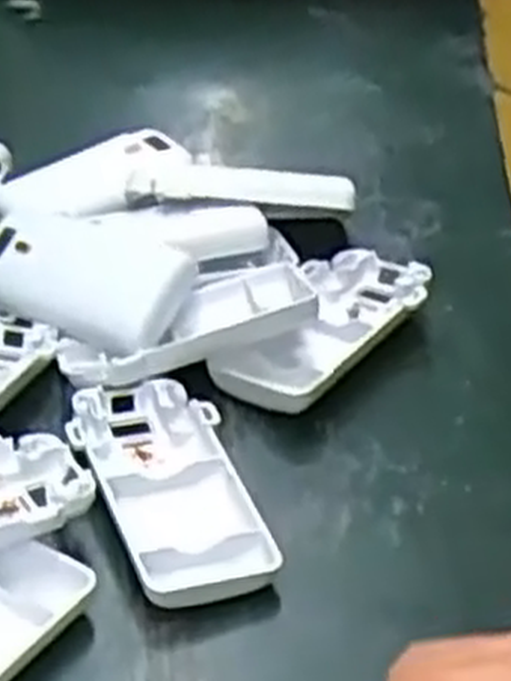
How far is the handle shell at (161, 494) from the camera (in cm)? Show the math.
Edges: (129, 389), (222, 602)
Physical size ≈ 7.7 cm
Size in the image = sqrt((222 - 129)^2 + (602 - 389)^2) = 232 px
Focal length ≈ 1150 px
Depth = focal length * physical size / size in the image = 1150 * 7.7 / 232 = 38.2 cm
